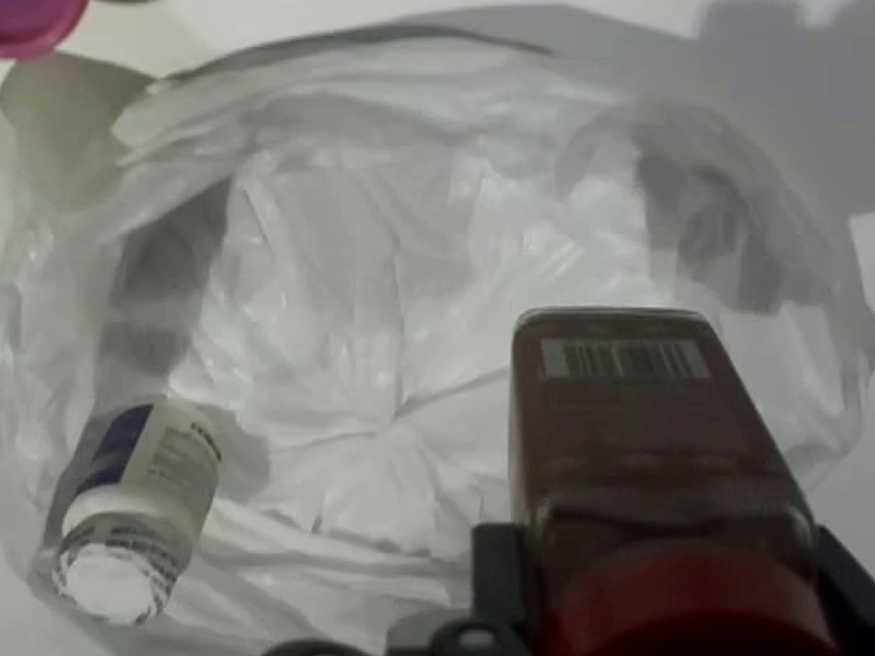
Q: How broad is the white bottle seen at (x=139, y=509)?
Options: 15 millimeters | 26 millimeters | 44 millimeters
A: 44 millimeters
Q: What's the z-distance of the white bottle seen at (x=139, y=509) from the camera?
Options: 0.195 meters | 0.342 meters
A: 0.342 meters
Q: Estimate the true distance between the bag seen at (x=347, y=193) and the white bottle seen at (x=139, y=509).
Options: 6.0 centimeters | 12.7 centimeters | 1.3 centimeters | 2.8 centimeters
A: 12.7 centimeters
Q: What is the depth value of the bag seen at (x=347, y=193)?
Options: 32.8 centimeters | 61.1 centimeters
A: 32.8 centimeters
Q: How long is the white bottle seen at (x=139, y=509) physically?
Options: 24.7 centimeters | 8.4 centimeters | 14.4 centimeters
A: 8.4 centimeters
